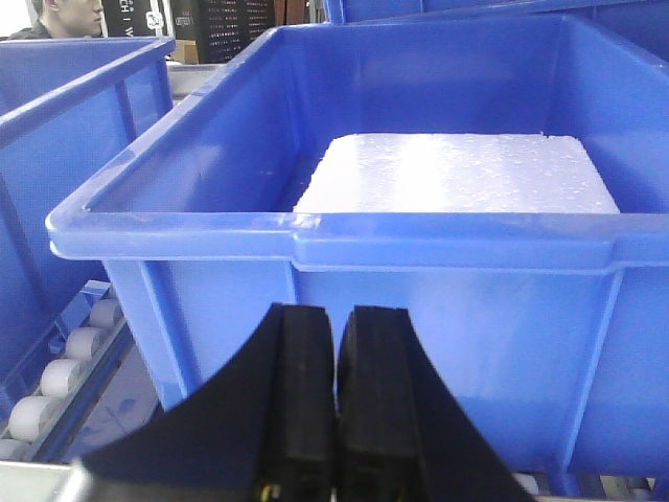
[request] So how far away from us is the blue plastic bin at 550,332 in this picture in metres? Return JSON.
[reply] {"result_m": 0.236}
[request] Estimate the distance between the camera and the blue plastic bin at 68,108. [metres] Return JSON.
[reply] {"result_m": 0.414}
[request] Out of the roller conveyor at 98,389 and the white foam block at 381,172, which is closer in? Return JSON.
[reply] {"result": "roller conveyor"}
